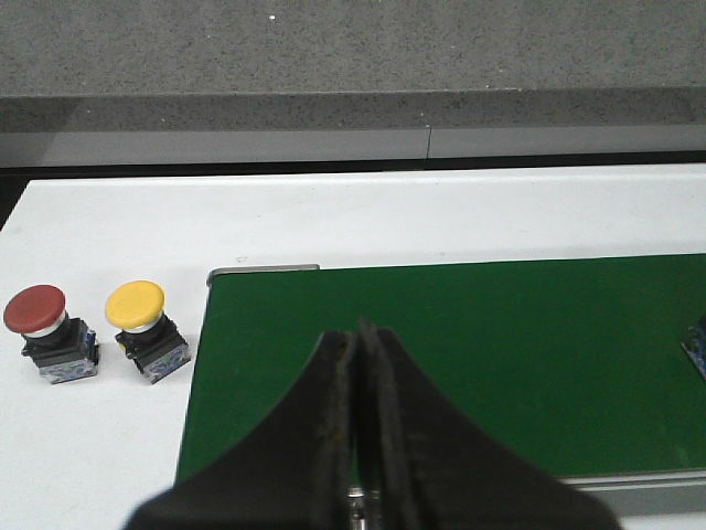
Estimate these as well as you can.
Is the breadth of the yellow button @ 136,304 smaller than 0.8 inches?
Answer:
nope
